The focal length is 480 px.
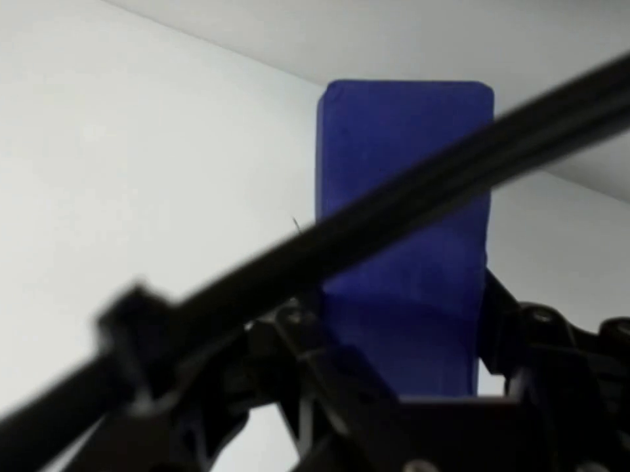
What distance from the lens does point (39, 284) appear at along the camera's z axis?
50.3cm

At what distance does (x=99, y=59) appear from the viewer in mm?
537

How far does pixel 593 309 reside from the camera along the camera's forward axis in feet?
1.48

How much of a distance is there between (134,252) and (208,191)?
10.0cm

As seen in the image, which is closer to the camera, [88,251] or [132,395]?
[132,395]

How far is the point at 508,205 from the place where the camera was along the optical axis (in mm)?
465

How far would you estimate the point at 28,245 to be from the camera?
50.9cm

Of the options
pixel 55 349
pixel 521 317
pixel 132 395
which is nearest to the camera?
pixel 132 395

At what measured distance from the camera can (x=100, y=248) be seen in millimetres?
503

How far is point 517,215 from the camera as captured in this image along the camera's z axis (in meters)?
0.46

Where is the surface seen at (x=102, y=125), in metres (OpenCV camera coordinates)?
(-0.235, -0.122, 0.524)

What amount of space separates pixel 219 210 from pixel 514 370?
0.41m

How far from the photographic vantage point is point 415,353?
0.15 meters

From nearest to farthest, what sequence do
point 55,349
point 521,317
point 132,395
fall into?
point 132,395, point 521,317, point 55,349

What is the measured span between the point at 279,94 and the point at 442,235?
408 mm

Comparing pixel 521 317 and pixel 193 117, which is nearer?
pixel 521 317

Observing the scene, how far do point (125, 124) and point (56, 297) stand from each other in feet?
0.66

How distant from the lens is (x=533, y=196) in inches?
18.33

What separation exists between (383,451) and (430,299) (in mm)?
78

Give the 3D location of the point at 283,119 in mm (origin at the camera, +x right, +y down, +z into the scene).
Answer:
(-34, -124, 511)

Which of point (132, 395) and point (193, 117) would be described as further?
point (193, 117)

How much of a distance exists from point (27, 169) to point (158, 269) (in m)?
0.19

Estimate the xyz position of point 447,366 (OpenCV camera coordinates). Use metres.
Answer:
(0.040, 0.040, 0.148)
